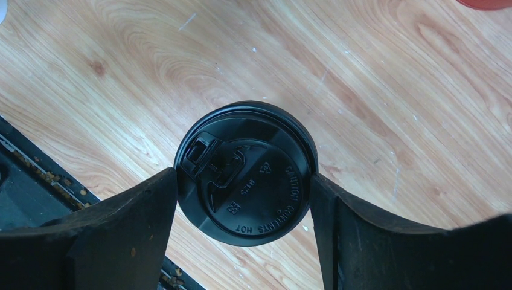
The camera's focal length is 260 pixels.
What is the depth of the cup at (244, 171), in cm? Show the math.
True size ≈ 8.4 cm
Opposite edges: (228, 243), (260, 102)
Apparent size = √((260 − 228)² + (243 − 102)²) = 145 px
Depth = focal length × true size / apparent size = 260 × 8.4 / 145 = 15.1 cm
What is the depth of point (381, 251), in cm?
6.2
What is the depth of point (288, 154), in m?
0.140
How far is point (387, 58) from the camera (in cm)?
24.7
